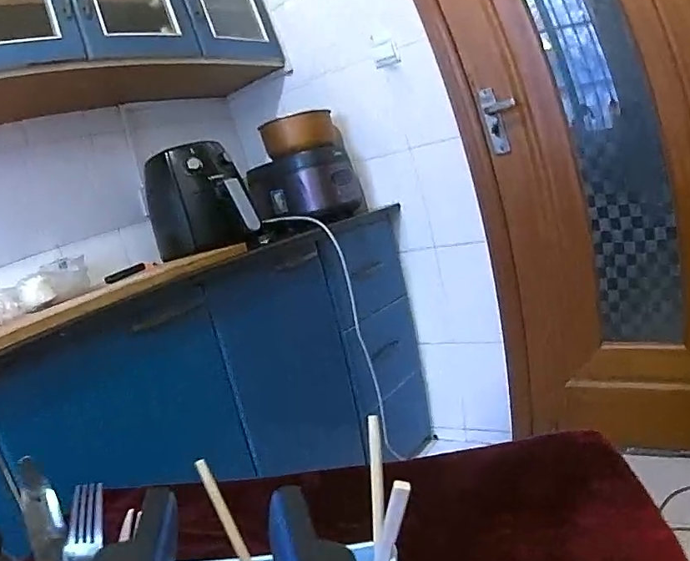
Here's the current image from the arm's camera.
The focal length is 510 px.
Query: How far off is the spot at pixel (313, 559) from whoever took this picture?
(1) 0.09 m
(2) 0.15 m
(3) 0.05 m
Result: 1
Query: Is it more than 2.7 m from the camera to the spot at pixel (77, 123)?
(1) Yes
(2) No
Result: 2
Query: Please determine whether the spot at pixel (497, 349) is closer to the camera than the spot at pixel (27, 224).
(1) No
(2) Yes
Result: 1
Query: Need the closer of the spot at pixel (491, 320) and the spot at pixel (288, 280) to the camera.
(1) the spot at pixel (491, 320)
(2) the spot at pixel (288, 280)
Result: 2
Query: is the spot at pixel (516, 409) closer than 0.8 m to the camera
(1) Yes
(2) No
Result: 2
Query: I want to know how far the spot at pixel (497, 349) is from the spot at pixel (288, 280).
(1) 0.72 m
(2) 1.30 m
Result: 1
